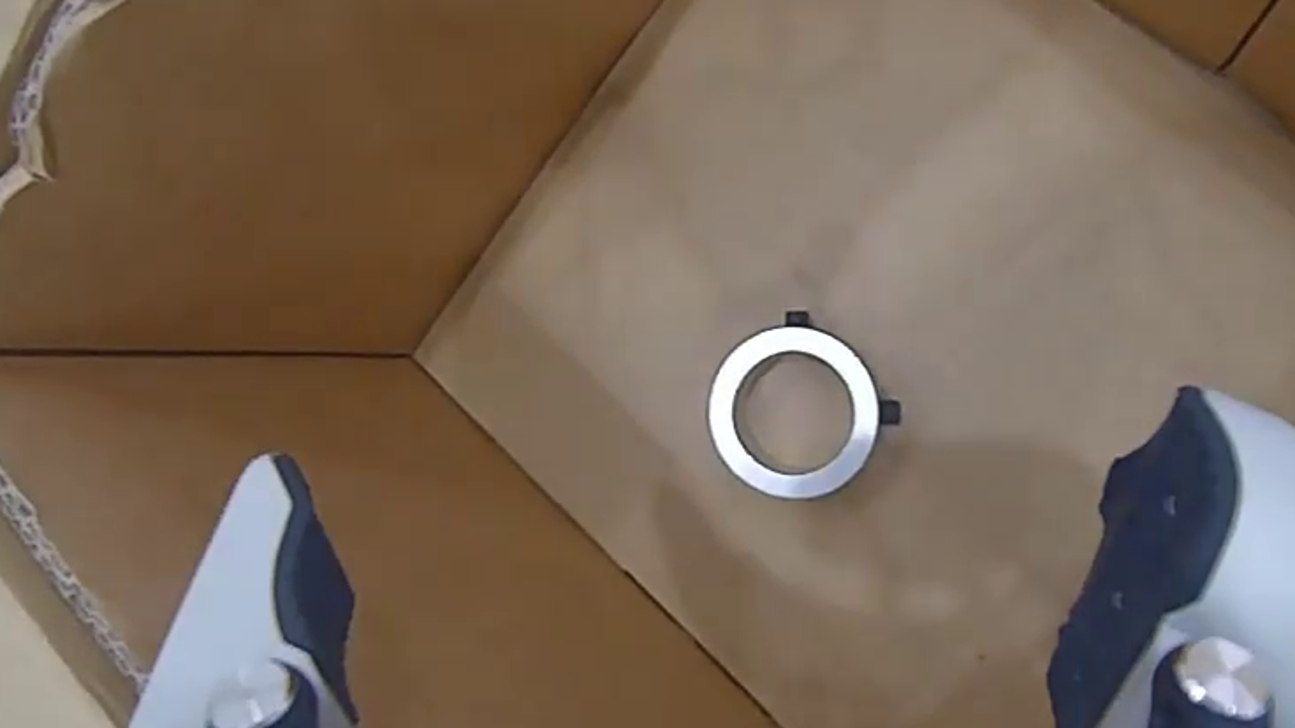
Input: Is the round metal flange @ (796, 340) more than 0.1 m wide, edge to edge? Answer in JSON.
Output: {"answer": false}
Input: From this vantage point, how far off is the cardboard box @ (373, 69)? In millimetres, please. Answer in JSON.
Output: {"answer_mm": 193}
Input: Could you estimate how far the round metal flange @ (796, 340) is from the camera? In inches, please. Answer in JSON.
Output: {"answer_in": 9.3}
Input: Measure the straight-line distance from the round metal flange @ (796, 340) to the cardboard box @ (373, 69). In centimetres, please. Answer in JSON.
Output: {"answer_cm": 12.5}
